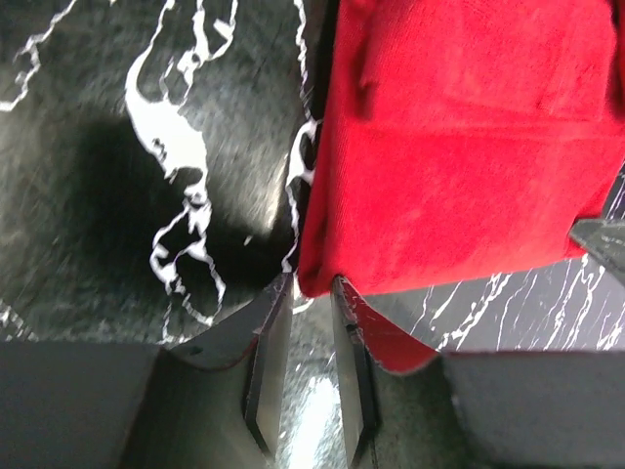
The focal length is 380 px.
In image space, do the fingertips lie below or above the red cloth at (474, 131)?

below

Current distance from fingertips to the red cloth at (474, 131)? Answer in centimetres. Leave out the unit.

9.6

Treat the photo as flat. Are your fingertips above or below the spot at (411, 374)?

above

